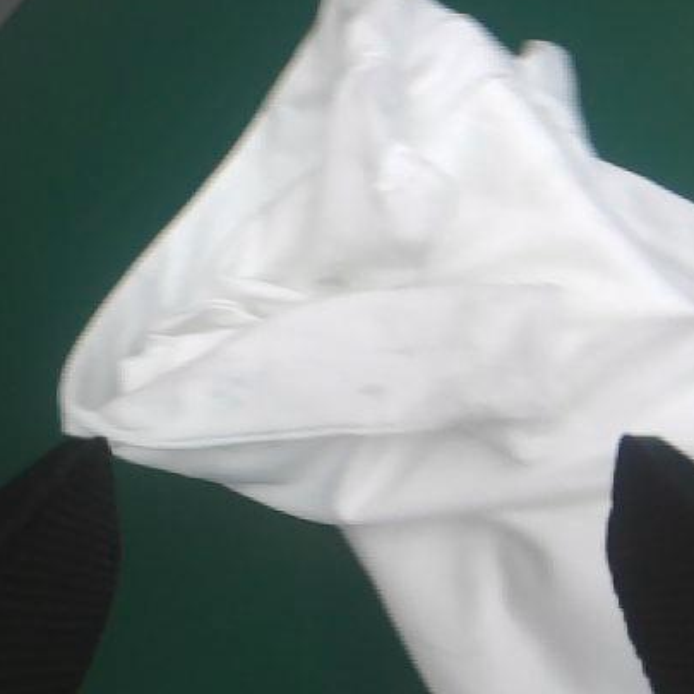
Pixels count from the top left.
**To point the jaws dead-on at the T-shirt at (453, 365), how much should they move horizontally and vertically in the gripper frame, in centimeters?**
It's 3 centimeters to the right and 6 centimeters down in the gripper's frame.

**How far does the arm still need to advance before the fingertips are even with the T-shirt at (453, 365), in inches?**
6 inches from the fingertips.

